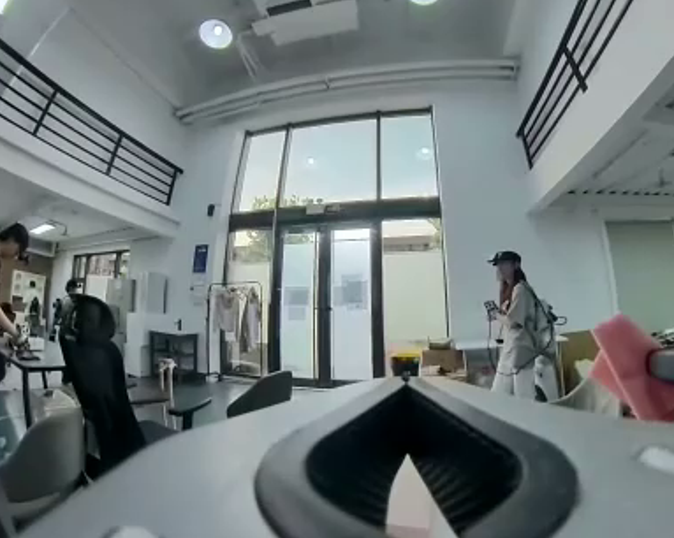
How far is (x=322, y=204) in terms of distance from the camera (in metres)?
3.926

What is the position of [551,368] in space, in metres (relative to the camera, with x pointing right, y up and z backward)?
(1.376, -0.702, -1.354)

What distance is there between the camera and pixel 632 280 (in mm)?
2246

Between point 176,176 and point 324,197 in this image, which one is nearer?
point 324,197

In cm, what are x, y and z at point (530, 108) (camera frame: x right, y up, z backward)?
(231.8, 203.1, -239.6)

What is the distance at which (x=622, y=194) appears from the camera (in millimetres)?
2318

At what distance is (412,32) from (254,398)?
514.3 cm

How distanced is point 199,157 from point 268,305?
10.010 ft

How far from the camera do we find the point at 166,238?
4511 millimetres

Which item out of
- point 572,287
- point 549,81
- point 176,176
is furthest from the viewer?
point 176,176

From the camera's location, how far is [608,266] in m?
2.351

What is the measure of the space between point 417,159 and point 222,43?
3412 mm

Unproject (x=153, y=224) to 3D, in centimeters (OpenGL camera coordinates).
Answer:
(-300.4, 67.3, -409.8)

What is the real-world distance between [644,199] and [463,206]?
2.936 metres

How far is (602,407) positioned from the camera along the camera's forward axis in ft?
2.307

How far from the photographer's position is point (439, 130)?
11.117 ft

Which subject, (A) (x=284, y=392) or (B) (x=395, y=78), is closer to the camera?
(A) (x=284, y=392)

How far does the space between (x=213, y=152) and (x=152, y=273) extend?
2327mm

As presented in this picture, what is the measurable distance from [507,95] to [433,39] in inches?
62.80

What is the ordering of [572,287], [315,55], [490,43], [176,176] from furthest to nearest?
[176,176], [315,55], [490,43], [572,287]

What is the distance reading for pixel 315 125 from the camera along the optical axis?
4346mm

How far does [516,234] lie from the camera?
9.313 ft
